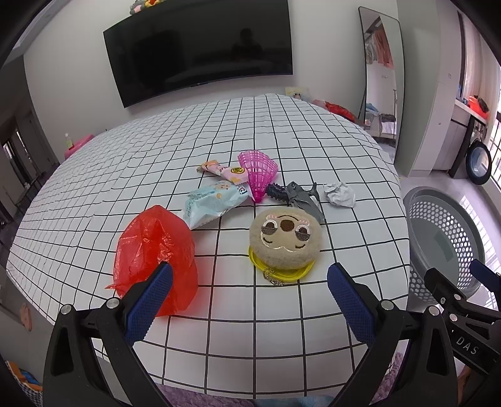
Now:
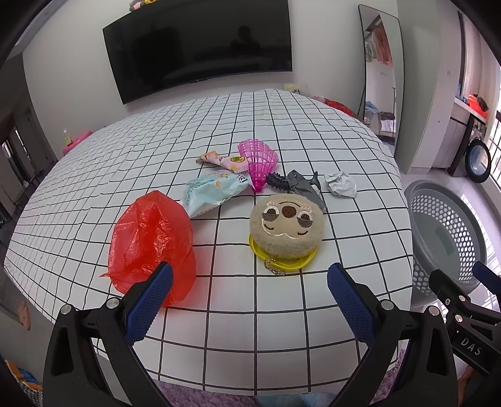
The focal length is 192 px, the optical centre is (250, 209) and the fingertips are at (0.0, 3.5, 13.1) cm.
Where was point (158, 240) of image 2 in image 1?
[161, 255]
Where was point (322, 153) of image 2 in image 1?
[321, 162]
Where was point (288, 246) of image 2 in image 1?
[286, 258]
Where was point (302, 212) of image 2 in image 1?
[300, 226]
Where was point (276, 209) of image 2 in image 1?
[275, 223]
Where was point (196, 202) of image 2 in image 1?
[197, 214]
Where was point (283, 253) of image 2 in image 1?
[281, 265]
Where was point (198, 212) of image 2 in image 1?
[199, 223]
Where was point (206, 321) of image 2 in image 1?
[208, 328]
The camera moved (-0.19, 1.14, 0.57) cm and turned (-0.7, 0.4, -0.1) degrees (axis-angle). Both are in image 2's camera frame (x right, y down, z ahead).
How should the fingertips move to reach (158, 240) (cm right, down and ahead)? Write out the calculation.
Match in image 1: (161, 255)
Lens distortion: too large to triangulate
Depth ≈ 13.4 cm
Right of the camera ≈ -7.1 cm
Down from the camera ≈ 2.3 cm
Offset = (right, down, depth) - fingertips = (-7.1, 2.3, 13.4) - (0.0, 3.5, 13.1) = (-7.1, -1.2, 0.3) cm
Would the fingertips close on that exact spot? no
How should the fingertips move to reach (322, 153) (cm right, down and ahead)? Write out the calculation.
Match in image 1: (321, 162)
Lens distortion: small
Corrected for the turn = (321, 162) rotated by (0.7, -0.4, 0.1) degrees = (320, 160)
Shift in y = 160 - 153 = 7 px, too small to triangulate
Depth ≈ 32.3 cm
Right of the camera ≈ 13.0 cm
Down from the camera ≈ -10.2 cm
Offset = (right, down, depth) - fingertips = (13.0, -10.2, 32.3) - (0.0, 3.5, 13.1) = (13.0, -13.7, 19.2) cm
Would the fingertips close on that exact spot? no
